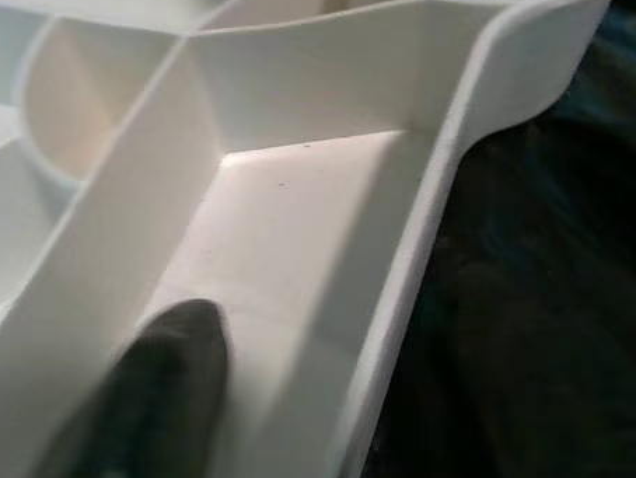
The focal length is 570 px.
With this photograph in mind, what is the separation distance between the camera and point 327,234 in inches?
4.84

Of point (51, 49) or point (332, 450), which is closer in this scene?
point (332, 450)

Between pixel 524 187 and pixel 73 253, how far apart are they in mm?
88

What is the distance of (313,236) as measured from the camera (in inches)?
4.86

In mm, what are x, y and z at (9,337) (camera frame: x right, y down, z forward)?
(-48, 15, 85)

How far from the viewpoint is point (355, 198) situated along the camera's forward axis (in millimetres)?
127

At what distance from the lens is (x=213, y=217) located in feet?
0.431

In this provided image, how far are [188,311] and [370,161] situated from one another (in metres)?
0.053

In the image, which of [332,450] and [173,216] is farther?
[173,216]

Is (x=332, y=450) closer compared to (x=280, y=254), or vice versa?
(x=332, y=450)

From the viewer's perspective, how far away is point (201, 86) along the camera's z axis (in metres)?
0.123

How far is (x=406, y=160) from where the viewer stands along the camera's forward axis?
0.420 ft

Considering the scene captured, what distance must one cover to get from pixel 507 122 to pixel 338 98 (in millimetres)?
36

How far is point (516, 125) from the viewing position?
117 mm

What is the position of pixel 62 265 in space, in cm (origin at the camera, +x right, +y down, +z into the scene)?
(-4.5, 0.5, 9.7)

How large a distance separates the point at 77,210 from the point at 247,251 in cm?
3.8

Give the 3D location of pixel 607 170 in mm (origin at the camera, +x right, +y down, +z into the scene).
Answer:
(58, -14, 117)

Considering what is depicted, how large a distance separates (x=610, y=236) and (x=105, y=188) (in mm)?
95

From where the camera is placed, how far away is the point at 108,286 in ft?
0.355

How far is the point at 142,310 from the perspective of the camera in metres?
0.118

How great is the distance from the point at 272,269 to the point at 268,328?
0.014m
